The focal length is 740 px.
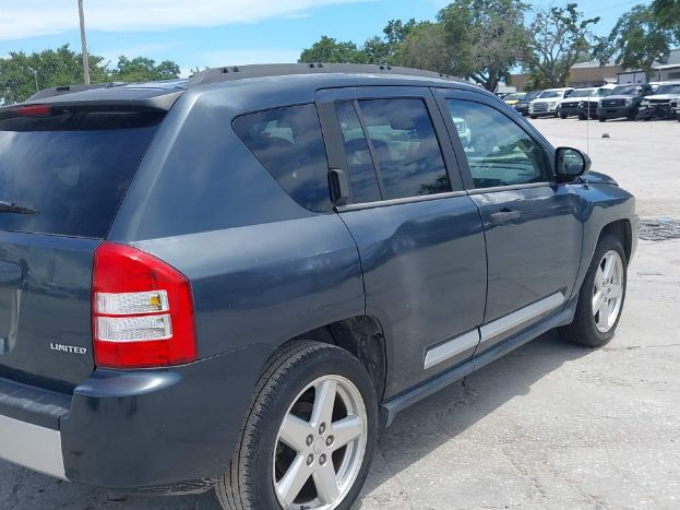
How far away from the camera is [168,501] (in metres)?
3.33

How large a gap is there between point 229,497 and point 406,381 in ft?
3.48

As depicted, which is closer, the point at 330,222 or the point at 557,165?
the point at 330,222

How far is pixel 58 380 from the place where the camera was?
2.51 m

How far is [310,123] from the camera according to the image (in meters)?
3.12

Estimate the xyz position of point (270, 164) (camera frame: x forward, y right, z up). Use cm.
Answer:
(287, -27, 35)

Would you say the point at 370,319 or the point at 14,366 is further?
the point at 370,319

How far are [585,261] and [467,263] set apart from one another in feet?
5.00

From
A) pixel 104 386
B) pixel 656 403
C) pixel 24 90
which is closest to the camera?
pixel 104 386

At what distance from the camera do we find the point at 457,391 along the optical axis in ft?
15.0

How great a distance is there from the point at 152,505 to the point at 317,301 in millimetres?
1309

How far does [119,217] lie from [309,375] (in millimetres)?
909

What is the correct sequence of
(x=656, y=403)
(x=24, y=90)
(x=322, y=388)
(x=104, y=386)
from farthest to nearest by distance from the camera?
(x=24, y=90) > (x=656, y=403) > (x=322, y=388) > (x=104, y=386)

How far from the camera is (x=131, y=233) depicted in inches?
95.4

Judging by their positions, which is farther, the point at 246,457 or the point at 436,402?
the point at 436,402

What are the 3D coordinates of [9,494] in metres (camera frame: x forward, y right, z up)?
(3.35, -1.54, -1.11)

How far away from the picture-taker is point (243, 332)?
255cm

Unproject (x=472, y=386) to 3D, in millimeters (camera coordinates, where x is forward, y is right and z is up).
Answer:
(4665, 820, -816)

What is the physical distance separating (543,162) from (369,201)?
5.86ft

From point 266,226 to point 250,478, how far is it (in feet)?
3.00

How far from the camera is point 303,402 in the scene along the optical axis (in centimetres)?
300

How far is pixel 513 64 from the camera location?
3182 inches

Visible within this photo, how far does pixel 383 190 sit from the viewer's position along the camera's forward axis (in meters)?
3.35
